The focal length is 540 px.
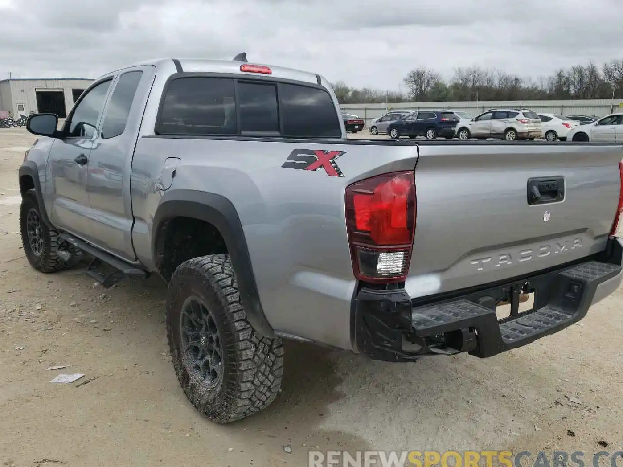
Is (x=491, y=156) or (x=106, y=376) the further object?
(x=106, y=376)

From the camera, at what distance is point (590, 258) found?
3102 mm

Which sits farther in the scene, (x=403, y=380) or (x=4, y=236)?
(x=4, y=236)

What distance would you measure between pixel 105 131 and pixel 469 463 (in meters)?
3.26

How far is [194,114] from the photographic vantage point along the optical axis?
12.2 ft

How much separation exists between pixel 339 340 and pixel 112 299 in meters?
3.26

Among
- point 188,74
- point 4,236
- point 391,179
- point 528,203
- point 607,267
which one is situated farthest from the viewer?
point 4,236

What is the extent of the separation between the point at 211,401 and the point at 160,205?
112 cm

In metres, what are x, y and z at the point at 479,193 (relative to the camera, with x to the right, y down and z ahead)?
(0.72, -0.17, 2.30)

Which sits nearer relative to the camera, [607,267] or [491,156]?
[491,156]

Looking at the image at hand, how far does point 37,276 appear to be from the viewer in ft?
18.1

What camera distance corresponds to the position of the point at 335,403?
10.5ft

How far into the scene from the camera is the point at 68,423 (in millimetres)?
2985

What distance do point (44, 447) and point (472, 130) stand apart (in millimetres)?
25569

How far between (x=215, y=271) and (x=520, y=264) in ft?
4.96

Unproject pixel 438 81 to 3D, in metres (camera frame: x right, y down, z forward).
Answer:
(17.24, -20.57, 72.00)

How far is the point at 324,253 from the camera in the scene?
87.5 inches

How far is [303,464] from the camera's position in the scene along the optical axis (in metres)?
2.67

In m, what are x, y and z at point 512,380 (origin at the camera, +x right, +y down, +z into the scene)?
(1.30, 0.95, 3.46)

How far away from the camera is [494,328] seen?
2.30 meters

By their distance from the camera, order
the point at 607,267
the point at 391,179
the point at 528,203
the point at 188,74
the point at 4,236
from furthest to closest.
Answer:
the point at 4,236, the point at 188,74, the point at 607,267, the point at 528,203, the point at 391,179

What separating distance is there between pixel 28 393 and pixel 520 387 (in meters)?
3.04

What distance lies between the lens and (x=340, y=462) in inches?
106
